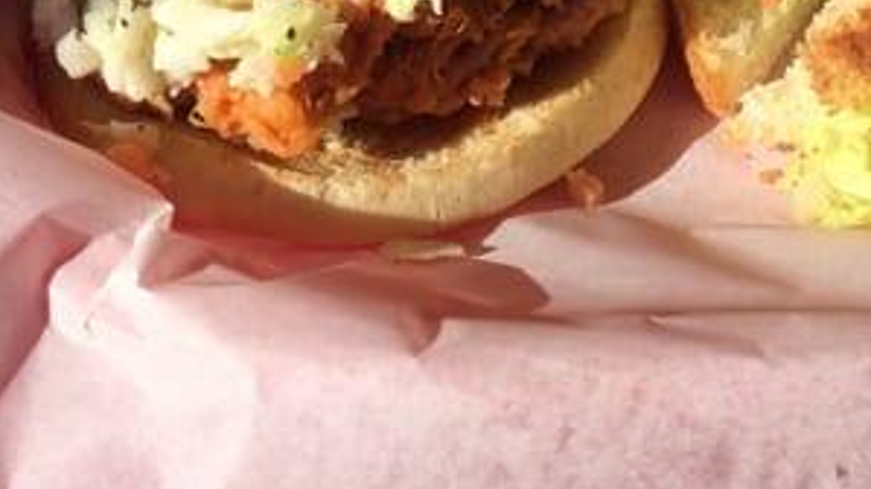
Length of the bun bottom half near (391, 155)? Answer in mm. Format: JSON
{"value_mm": 99}
